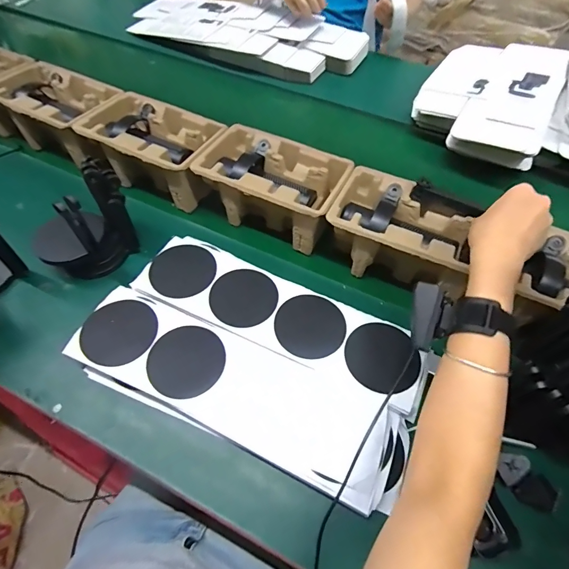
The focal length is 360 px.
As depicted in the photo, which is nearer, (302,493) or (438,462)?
(438,462)

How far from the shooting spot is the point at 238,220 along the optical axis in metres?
0.629

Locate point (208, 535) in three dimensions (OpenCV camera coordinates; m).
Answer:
(-0.101, 0.335, 0.479)

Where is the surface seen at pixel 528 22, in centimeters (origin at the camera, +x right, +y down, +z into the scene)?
(104.6, -112.4, 154.2)

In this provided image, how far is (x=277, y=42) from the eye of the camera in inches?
37.37

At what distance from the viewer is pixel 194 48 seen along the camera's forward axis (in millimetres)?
991

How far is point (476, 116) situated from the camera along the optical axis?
2.415 feet

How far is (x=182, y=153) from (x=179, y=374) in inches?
14.81

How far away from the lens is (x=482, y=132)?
71.8 cm

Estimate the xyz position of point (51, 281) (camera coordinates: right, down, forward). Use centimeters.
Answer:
(-35.3, -0.4, 54.6)

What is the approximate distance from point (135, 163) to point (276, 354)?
1.516 feet

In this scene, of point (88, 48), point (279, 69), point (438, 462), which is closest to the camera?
point (438, 462)

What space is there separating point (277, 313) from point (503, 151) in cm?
57.0

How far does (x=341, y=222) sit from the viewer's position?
1.648 feet

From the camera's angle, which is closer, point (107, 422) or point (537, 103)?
point (107, 422)

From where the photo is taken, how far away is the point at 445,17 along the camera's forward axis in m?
1.616

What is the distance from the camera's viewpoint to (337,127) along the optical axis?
3.198 feet

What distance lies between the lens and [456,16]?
5.276ft

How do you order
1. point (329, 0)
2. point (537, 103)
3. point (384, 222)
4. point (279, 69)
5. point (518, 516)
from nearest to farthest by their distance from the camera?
point (518, 516) < point (384, 222) < point (537, 103) < point (279, 69) < point (329, 0)

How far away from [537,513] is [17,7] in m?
1.783

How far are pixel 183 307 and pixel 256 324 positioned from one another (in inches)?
4.11

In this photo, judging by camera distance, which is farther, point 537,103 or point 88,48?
point 88,48

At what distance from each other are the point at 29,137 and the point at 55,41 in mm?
809
